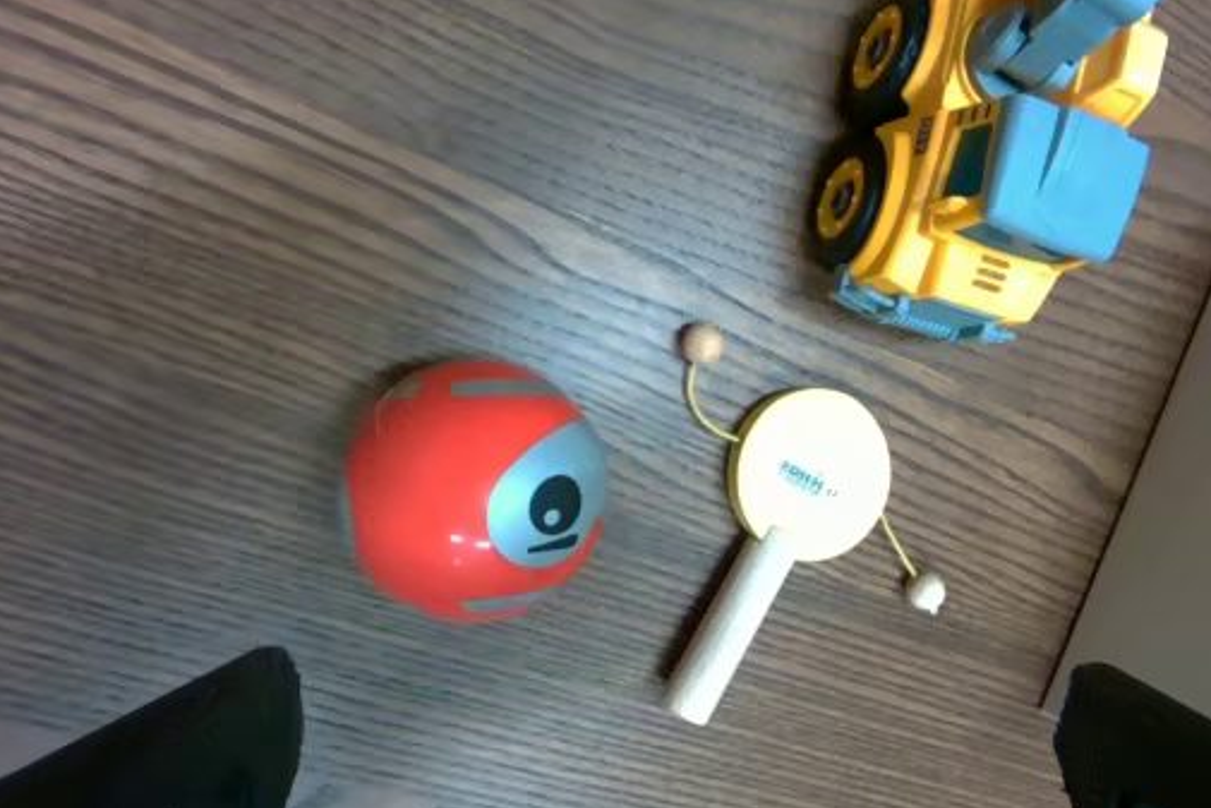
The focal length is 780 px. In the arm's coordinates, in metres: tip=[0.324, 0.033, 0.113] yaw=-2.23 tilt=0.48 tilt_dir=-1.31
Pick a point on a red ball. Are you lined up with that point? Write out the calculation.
Red ball: pixel (476, 468)
Spot straight below the gripper: (577, 543)
Error right in the image ≈ -0.020 m
Error up in the image ≈ 0.017 m
Image right, in the arm's axes = (cos(yaw), sin(yaw)) = (cos(-2.23), sin(-2.23)) = (-0.612, -0.790)
Image up, in the arm's axes = (-sin(yaw), cos(yaw)) = (0.790, -0.612)
Move = error right × image right + error up × image up = -0.020 × (-0.612, -0.790) + 0.017 × (0.790, -0.612) = (0.026, 0.005) m
Target = tip + move = (0.324, 0.033) + (0.026, 0.005) = (0.350, 0.038) m
Distance to move = √(0.026² + 0.005²) = 0.026 m
Lined up (within 0.02 m)? 0.026 ≥ 0.02, so no
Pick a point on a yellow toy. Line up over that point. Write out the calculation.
Yellow toy: pixel (977, 193)
Spot straight below the gripper: (577, 543)
Error right in the image ≈ 0.090 m
Error up in the image ≈ 0.077 m
Image right, in the arm's axes = (cos(yaw), sin(yaw)) = (cos(-2.23), sin(-2.23)) = (-0.612, -0.790)
Image up, in the arm's axes = (-sin(yaw), cos(yaw)) = (0.790, -0.612)
Move = error right × image right + error up × image up = 0.090 × (-0.612, -0.790) + 0.077 × (0.790, -0.612) = (0.006, -0.118) m
Target = tip + move = (0.324, 0.033) + (0.006, -0.118) = (0.330, -0.085) m
Distance to move = √(0.006² + (-0.118)²) = 0.118 m
Lined up already (within 0.02 m)? 0.118 ≥ 0.02, so no
